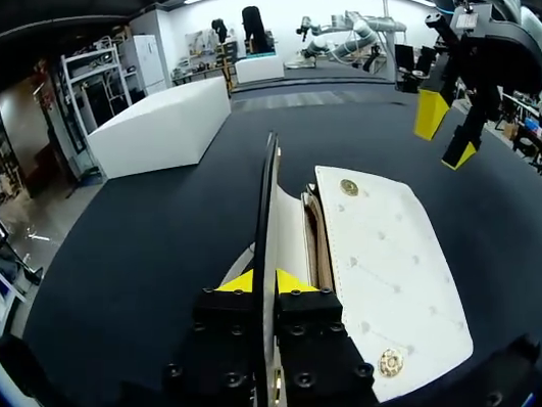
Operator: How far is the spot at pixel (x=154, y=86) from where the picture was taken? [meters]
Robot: 4.04
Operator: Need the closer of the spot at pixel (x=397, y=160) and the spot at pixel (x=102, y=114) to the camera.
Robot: spot at pixel (x=397, y=160)
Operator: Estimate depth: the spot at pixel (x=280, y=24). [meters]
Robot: 3.84
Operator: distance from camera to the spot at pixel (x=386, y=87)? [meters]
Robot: 0.96
